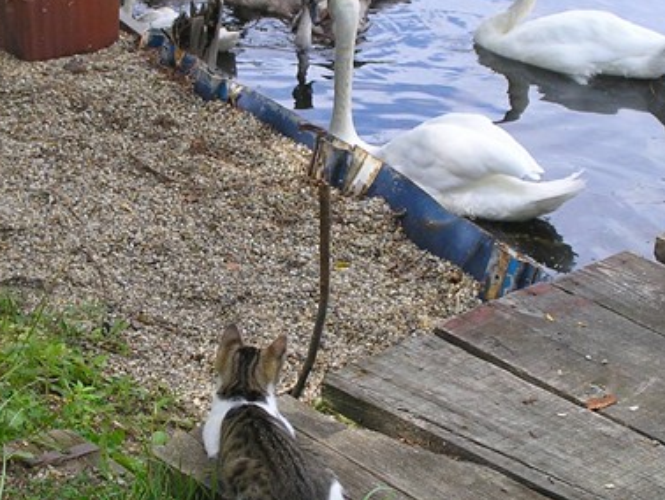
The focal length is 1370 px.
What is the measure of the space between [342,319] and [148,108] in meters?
2.14

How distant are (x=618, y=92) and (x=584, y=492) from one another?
22.6 ft

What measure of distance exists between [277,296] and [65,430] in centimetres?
161

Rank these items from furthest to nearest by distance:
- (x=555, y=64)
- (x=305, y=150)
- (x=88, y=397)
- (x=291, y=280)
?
(x=555, y=64)
(x=305, y=150)
(x=291, y=280)
(x=88, y=397)

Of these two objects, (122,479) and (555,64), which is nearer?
(122,479)

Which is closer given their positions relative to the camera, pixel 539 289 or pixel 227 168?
pixel 539 289

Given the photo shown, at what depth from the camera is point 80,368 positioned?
14.8ft

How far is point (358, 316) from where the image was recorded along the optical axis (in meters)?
5.47

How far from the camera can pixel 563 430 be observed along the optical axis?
3.13 m

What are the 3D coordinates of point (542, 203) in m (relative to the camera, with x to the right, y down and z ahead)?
(1.10, -0.24, 7.21)

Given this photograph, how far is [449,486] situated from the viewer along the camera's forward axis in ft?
9.71

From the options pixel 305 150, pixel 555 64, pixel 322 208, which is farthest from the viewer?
pixel 555 64

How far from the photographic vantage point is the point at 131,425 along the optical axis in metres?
4.30

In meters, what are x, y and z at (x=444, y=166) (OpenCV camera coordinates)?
(0.58, -0.43, 7.10)

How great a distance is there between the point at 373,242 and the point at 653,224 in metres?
2.16

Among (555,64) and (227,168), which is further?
(555,64)

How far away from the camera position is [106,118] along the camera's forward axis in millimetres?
6870

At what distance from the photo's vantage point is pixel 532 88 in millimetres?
9574

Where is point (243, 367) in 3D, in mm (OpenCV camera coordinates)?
(-221, 290, 3394)

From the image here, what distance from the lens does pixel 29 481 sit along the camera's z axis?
12.0ft

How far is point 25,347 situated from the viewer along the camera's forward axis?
14.1ft

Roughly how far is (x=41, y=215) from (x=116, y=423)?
1.77 meters

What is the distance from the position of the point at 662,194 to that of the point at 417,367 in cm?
495
